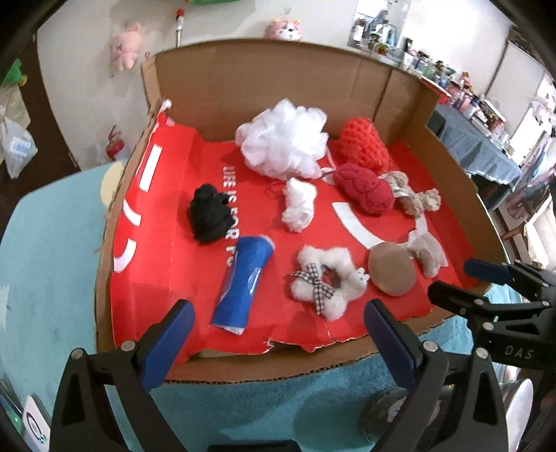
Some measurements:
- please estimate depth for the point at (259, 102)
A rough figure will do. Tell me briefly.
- The distance from the camera to the point at (259, 102) is 21 cm.
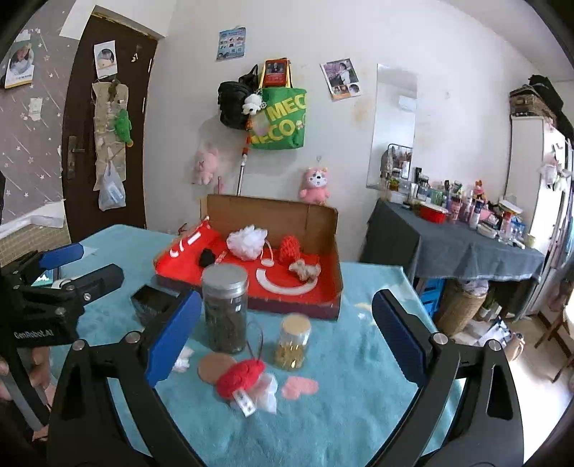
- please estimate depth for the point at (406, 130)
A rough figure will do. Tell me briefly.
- The distance from the camera to the point at (406, 130) is 120 cm.
